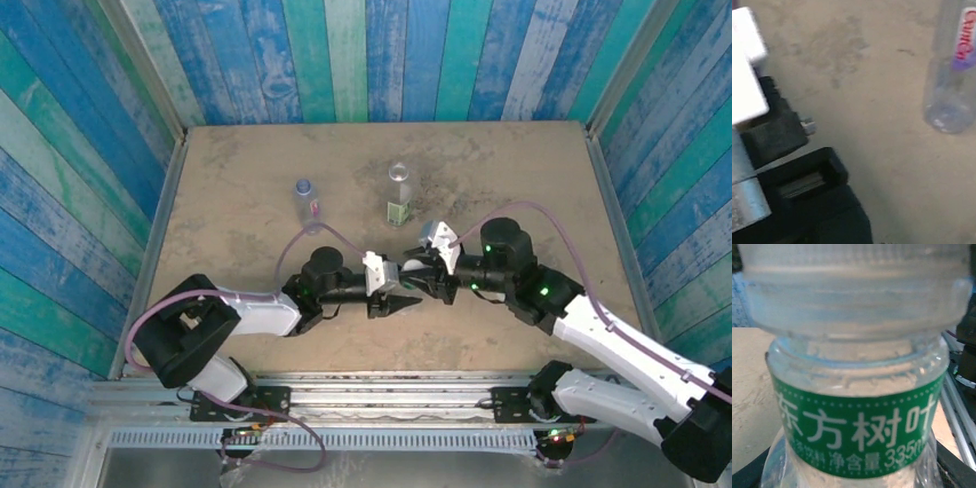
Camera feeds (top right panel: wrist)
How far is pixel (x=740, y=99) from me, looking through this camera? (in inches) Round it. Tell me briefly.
The camera sees pixel (x=740, y=99) at a depth of 4 inches.
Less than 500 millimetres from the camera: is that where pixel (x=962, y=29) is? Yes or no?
yes
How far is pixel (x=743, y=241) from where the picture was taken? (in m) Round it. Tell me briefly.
In this image, the depth of pixel (x=743, y=241) is roughly 0.14 metres.
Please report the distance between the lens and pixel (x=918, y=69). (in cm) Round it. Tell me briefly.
Relative to the camera, pixel (x=918, y=69) sits at a depth of 51 centimetres.
